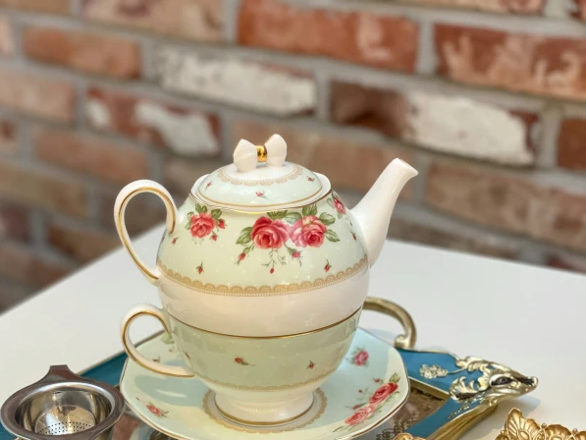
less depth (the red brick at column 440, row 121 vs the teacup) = the teacup
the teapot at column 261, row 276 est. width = 5.7 inches
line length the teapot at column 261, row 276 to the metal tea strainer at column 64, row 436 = 5.4 inches
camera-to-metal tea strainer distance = 27.4 inches
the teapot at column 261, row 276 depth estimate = 27.1 inches
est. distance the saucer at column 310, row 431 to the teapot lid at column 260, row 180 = 5.7 inches
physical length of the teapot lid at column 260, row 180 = 2.9 inches
